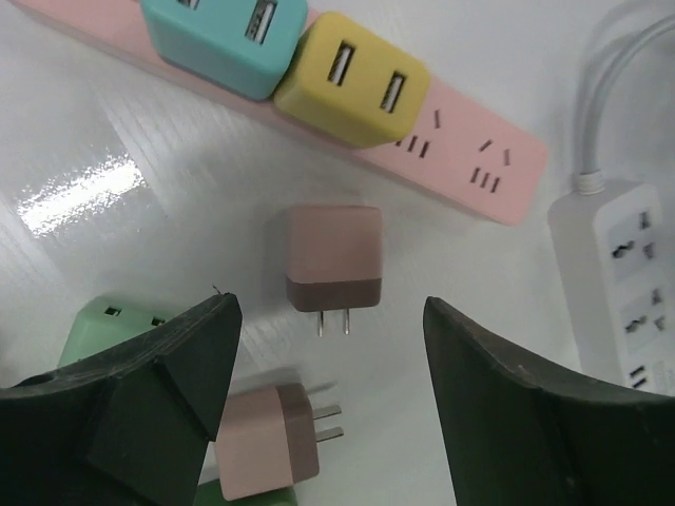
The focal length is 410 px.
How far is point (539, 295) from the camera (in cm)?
25.1
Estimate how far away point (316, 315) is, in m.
0.21
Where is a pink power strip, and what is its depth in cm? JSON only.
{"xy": [464, 158], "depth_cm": 18.6}
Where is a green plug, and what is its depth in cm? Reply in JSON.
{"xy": [105, 322], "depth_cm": 15.6}
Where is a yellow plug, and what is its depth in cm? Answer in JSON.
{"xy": [353, 79], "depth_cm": 11.9}
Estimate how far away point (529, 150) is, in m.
0.20
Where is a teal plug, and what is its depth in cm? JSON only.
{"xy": [217, 31], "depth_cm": 10.6}
